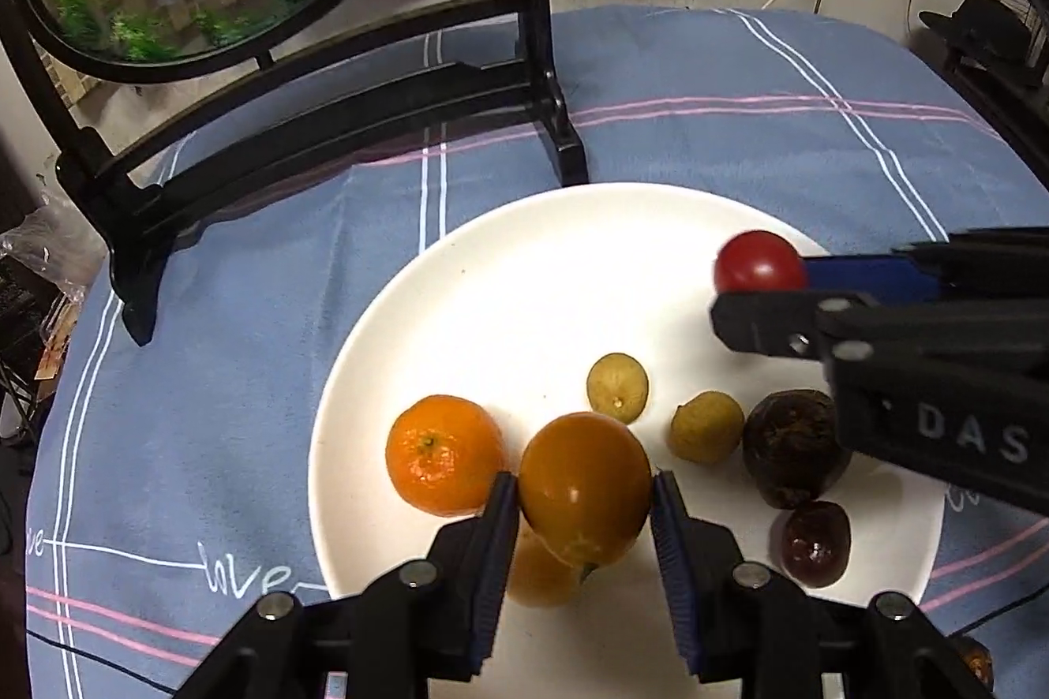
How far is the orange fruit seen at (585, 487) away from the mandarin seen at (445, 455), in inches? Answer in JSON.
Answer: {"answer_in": 2.8}
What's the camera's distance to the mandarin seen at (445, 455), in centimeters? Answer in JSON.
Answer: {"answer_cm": 15.9}
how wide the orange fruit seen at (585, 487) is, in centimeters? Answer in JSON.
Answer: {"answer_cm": 3.2}
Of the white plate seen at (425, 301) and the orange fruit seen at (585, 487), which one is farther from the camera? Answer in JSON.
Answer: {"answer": "white plate"}
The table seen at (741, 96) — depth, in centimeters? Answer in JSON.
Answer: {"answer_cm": 30.9}
